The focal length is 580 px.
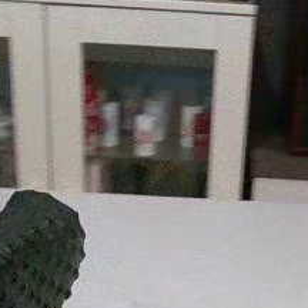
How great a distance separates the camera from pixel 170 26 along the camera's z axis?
955 millimetres

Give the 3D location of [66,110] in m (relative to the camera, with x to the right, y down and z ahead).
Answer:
(-0.146, -0.072, 1.006)

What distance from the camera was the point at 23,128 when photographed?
101.8 cm

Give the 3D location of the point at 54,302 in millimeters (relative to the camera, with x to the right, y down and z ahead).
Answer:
(-16, 24, 96)

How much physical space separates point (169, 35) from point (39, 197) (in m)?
0.88

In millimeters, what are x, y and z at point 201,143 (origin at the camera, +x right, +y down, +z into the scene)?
(84, -18, 1020)

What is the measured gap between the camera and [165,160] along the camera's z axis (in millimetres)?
1031

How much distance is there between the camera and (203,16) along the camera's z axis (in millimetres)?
944

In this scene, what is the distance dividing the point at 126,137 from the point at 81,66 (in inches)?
5.78

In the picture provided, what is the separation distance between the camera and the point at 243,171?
1.01 meters

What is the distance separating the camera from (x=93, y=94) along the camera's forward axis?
1018mm

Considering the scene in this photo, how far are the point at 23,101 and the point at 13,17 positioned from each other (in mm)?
137

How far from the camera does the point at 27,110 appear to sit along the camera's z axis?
1011 millimetres

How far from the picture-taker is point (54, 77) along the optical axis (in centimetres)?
99.5

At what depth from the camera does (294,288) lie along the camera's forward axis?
37.7 centimetres
